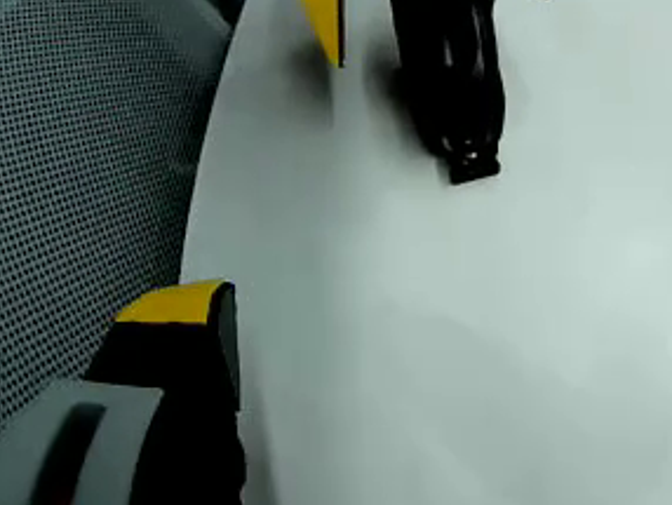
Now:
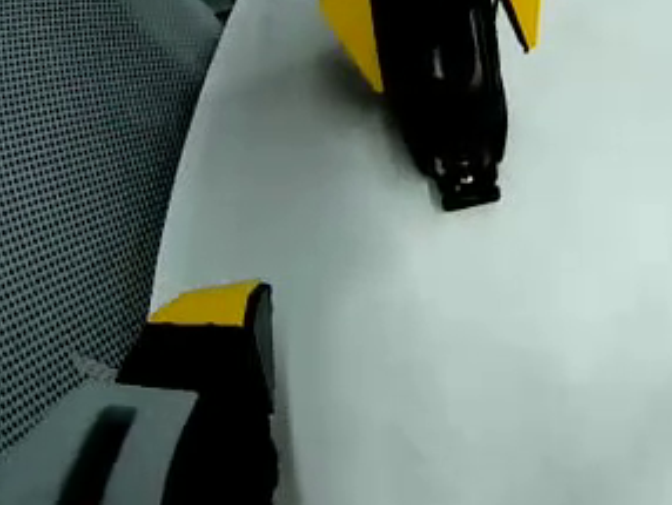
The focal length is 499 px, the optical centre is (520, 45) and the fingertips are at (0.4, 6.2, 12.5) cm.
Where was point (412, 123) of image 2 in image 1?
[420, 106]
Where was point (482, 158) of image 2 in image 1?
[484, 136]
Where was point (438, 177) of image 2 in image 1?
[446, 153]
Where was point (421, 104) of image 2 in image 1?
[430, 88]
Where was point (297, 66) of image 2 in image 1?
[307, 62]
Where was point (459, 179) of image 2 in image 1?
[465, 155]
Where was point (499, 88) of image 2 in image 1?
[498, 77]
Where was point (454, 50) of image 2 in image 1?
[461, 41]
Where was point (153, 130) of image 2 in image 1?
[168, 126]
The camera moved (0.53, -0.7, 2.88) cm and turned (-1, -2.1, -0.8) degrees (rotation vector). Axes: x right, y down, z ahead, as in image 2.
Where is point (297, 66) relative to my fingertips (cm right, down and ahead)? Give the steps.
Match in image 1: (307, 62)
Lens distortion: noticeable, but triangulation still works here
Corrected for the turn = (307, 62) rotated by (1, 2.1, 0.8) degrees = (328, 50)
Disparity in x = 328 - 297 = 31 px
Pixels from centre = 328 - 520 = -192 px
Depth = (focal length * move right - pixels from centre * move ahead) / disparity = (499 * 0.53 - (-192) * 2.88) / 31 = (264.47 - (-552.96)) / 31 = 817.43 / 31 = 26.4 cm
Right of the camera ≈ -12.7 cm
Down from the camera ≈ 1.2 cm
Offset = (right, down, depth) - fingertips = (-12.7, 1.2, 26.4) - (0.4, 6.2, 12.5) = (-13.1, -5.0, 13.9) cm
Would the fingertips close on that exact spot? no
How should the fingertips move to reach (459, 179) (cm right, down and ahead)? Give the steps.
Match in image 1: (465, 155)
Lens distortion: small
Corrected for the turn = (465, 155) rotated by (1, 2.1, 0.8) degrees = (482, 145)
Disparity in y = 145 - 179 = -34 px
Pixels from centre = 145 - 45 = 100 px
Depth = (focal length * move down - pixels from centre * move ahead) / disparity = (499 * (-0.7) - 100 * 2.88) / (-34) = (-349.3 - 288) / (-34) = -637.3 / (-34) = 18.7 cm
Right of the camera ≈ -2.4 cm
Down from the camera ≈ 5.2 cm
Offset = (right, down, depth) - fingertips = (-2.4, 5.2, 18.7) - (0.4, 6.2, 12.5) = (-2.8, -1.0, 6.2) cm
Would the fingertips close on that exact spot? no
